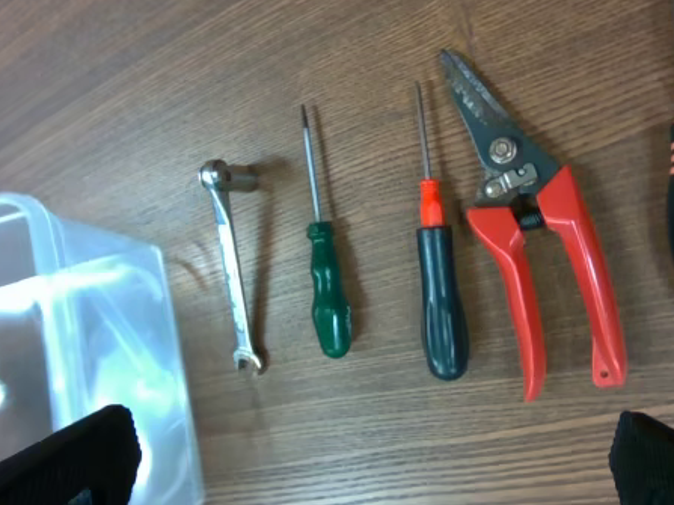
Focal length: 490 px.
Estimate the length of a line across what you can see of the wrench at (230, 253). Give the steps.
Physical span: about 12.0 cm
Edge pixels: (227, 165), (235, 364)
Span in pixels = sqrt((235 - 227)^2 + (364 - 165)^2) = 199 px
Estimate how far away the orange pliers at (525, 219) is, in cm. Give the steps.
Physical span: about 4.7 cm
Edge pixels: (477, 235), (582, 202)
Span in pixels = sqrt((582 - 477)^2 + (235 - 202)^2) = 110 px
Depth = focal length * physical span / span in pixels = 490 * 4.7 / 110 = 20.9 cm
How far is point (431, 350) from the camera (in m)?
0.237
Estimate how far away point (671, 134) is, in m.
0.201
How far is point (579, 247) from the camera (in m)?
0.210
